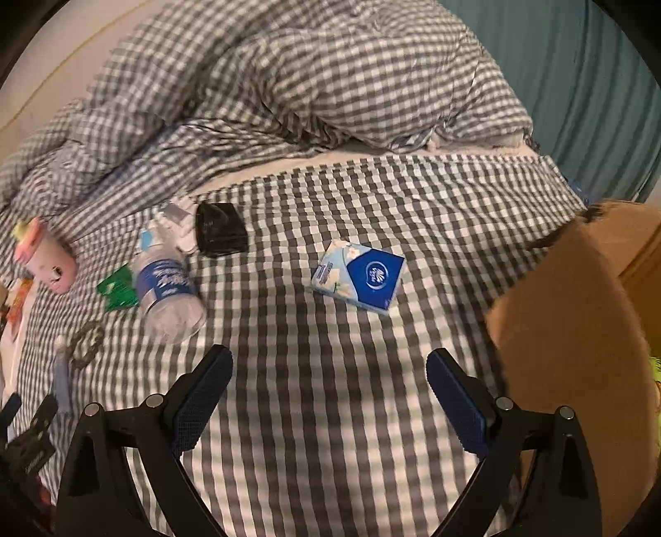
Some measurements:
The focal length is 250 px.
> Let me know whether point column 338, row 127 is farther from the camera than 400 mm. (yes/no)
no
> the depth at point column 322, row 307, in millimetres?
approximately 227 mm
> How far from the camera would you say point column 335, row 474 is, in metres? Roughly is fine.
approximately 0.15 m
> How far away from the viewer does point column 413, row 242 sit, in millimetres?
approximately 252 mm
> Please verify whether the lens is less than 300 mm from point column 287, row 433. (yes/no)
yes
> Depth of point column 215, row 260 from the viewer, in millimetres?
approximately 266 mm
